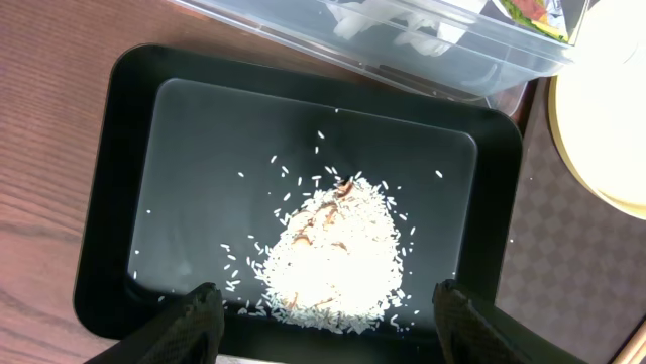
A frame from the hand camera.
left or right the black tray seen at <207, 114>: Left
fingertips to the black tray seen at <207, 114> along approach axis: 17cm
